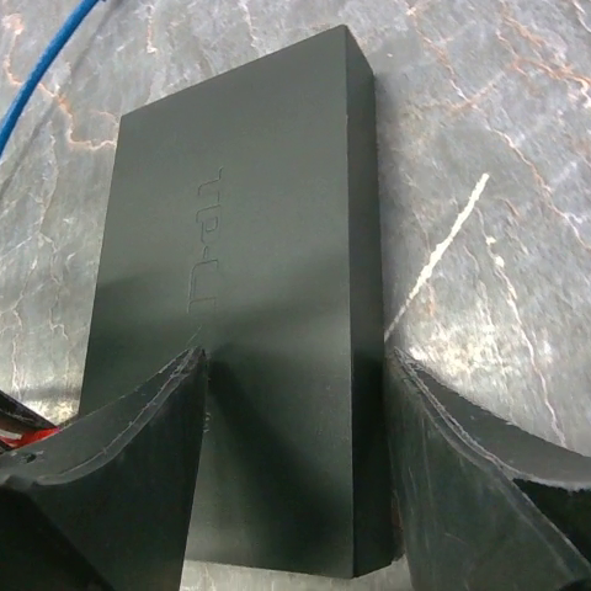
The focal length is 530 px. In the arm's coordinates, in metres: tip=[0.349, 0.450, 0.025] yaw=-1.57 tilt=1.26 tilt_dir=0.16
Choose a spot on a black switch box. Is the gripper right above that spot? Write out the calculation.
Black switch box: at (240, 270)
Where the gripper would land: (293, 358)
Error right in the image ≈ -0.014 m
Error up in the image ≈ 0.027 m
Image right, in the arm's axes = (cos(yaw), sin(yaw)) = (cos(-1.57), sin(-1.57)) = (0.001, -1.000)
Image up, in the arm's axes = (-sin(yaw), cos(yaw)) = (1.000, 0.001)
Move = error right × image right + error up × image up = -0.014 × (0.001, -1.000) + 0.027 × (1.000, 0.001) = (0.027, 0.014) m
Goal = tip + move = (0.349, 0.450) + (0.027, 0.014) = (0.376, 0.464) m
Distance to move = √(0.027² + 0.014²) = 0.030 m
Lined up (within 0.02 m)? 0.030 ≥ 0.02, so no
